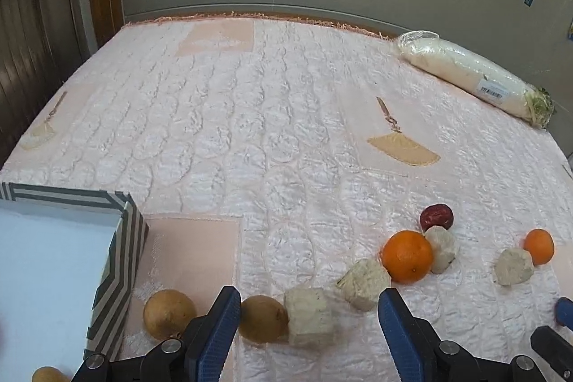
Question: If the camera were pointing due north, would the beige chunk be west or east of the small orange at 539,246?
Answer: West.

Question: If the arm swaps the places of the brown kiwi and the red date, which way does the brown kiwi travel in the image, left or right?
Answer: Right.

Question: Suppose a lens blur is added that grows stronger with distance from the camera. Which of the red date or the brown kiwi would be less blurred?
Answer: The brown kiwi.

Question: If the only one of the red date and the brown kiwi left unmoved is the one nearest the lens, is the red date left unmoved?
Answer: No.

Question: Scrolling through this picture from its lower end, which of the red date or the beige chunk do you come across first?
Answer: The beige chunk.

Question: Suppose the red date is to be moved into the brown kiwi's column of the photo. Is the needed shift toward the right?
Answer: No.

